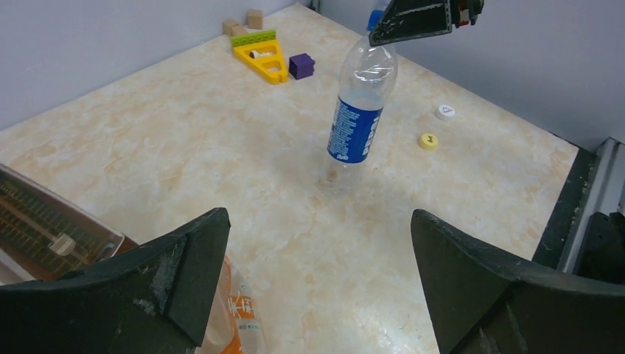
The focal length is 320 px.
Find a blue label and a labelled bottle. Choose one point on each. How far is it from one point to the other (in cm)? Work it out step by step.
Blue label: at (354, 125), depth ≈ 36.1 cm
Labelled bottle: at (370, 64), depth ≈ 32.4 cm
Offset across the image ≈ 5.7 cm
Depth offset = 36.1 − 32.4 = 3.7 cm
Distance = √(offset across the image² + depth offset²) = √(5.7² + 3.7²) = 6.8 cm
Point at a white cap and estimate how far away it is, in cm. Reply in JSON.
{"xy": [446, 112], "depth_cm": 58.9}
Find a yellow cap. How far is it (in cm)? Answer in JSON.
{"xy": [428, 140], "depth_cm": 54.0}
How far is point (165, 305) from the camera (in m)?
0.09
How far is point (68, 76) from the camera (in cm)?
50.7
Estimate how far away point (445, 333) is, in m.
0.11
